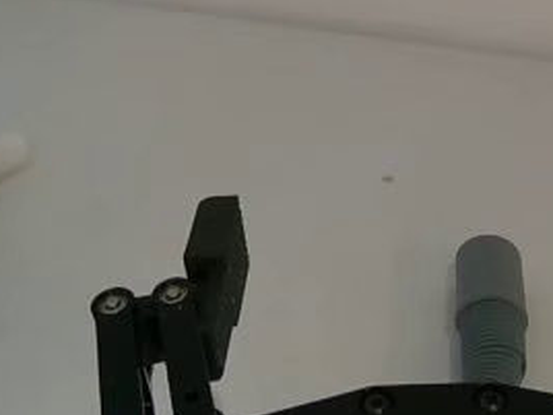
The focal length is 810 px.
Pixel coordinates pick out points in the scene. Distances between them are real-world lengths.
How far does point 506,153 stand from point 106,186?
21.2cm

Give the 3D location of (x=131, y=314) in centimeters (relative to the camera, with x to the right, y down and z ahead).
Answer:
(-2.5, 1.9, 15.1)

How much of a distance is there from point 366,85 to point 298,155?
0.08 meters

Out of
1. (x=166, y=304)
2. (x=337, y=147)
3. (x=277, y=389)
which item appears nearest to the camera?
(x=166, y=304)

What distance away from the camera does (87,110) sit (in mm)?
492

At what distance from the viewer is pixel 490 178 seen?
415mm

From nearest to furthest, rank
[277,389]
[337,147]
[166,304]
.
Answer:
[166,304], [277,389], [337,147]

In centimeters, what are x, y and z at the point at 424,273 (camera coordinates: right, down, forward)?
(6.7, 2.9, 36.5)

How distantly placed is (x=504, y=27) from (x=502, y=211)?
182 millimetres

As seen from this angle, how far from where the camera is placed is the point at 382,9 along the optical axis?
1.790ft

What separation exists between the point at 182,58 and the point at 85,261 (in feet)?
0.61

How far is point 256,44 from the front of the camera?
0.54 metres

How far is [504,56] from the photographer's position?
51.2cm

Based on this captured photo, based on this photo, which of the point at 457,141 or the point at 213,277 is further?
the point at 457,141

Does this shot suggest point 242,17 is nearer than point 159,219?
No

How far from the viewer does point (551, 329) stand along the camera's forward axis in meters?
0.33

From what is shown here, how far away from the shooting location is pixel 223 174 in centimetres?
43.8

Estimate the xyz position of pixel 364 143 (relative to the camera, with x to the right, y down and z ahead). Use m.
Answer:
(0.049, -0.036, 0.448)

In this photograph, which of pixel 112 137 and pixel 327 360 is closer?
pixel 327 360

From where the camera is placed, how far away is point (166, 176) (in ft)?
1.44

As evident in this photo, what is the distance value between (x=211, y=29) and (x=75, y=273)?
9.31 inches

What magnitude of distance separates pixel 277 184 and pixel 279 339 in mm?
107

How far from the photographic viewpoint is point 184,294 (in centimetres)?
15.5
